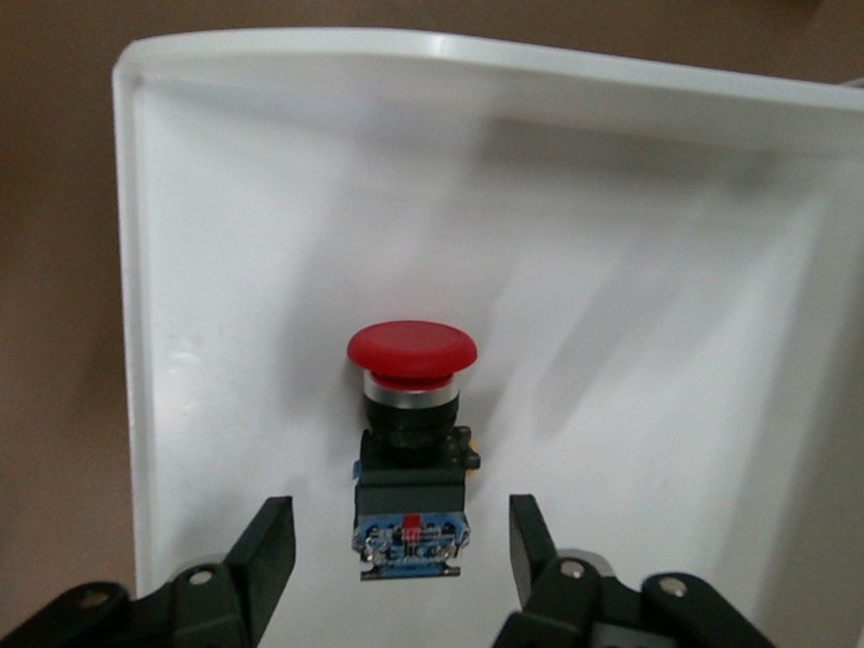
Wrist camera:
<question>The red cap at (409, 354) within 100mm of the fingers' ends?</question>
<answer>Yes</answer>
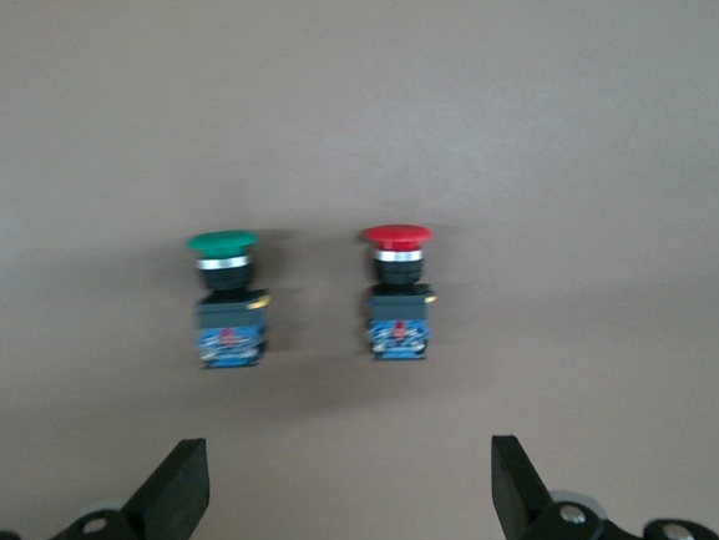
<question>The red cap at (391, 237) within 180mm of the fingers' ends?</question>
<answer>Yes</answer>
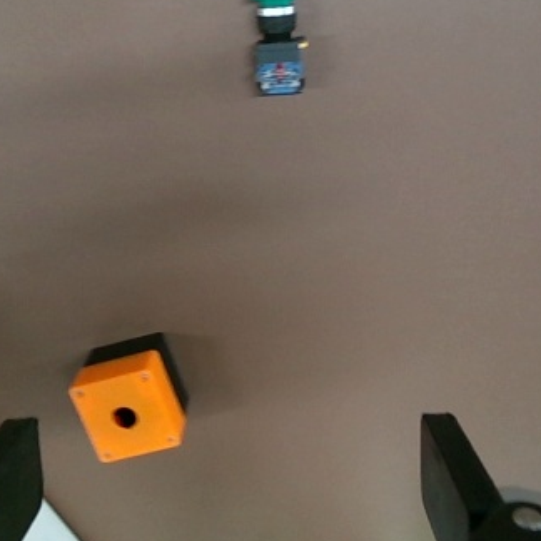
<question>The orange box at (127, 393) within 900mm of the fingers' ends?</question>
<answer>Yes</answer>
